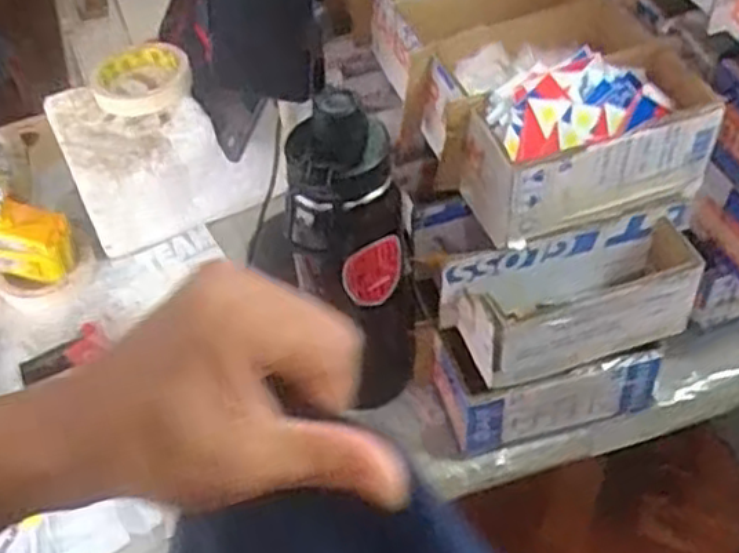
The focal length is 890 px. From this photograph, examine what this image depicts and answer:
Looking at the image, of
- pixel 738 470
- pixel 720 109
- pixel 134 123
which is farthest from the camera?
pixel 738 470

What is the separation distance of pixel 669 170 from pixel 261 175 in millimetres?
392

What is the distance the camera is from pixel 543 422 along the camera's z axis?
2.234 ft

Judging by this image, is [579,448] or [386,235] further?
[579,448]

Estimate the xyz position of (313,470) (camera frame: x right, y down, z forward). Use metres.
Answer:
(-0.018, 0.064, 0.289)

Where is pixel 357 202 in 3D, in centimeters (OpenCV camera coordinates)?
(-0.8, -4.8, 56.6)

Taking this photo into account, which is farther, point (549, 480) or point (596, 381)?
point (549, 480)

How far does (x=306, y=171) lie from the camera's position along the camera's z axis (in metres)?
0.55

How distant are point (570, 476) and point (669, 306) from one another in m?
0.85

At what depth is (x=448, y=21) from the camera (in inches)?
28.84

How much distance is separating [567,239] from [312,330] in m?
0.38

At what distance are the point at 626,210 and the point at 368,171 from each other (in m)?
0.20

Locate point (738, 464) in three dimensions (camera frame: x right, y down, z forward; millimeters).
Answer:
(655, 333, 1591)

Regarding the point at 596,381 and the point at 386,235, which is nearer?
the point at 386,235

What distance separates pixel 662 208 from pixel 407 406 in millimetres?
257

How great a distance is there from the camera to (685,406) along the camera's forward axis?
0.73 meters

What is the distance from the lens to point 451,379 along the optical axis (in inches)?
27.66

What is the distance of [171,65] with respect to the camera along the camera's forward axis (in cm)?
86.6

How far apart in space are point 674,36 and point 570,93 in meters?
0.11

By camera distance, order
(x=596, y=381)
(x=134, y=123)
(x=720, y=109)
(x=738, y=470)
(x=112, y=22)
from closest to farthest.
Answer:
(x=720, y=109), (x=596, y=381), (x=134, y=123), (x=112, y=22), (x=738, y=470)

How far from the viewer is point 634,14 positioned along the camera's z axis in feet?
2.26

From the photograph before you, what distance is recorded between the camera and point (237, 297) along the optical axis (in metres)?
0.29

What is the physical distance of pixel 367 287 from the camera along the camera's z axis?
61.3 cm
